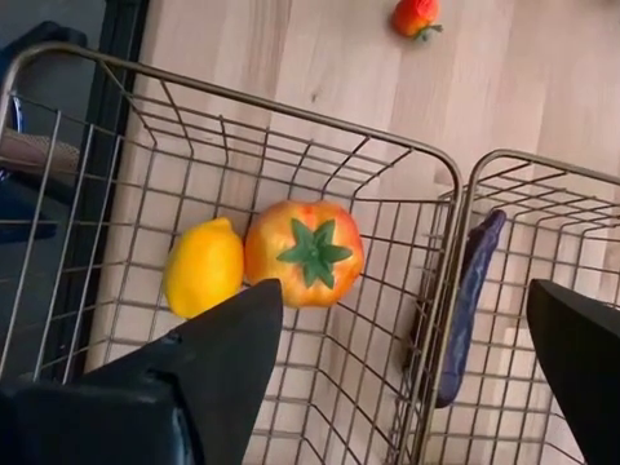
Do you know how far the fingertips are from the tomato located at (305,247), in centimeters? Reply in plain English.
The tomato located at (305,247) lies roughly 17.1 cm from the fingertips.
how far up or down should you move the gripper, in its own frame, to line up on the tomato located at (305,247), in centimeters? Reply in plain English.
The TCP, moving up or down in the tool frame to center on the tomato located at (305,247), needs to go 4.9 cm down.
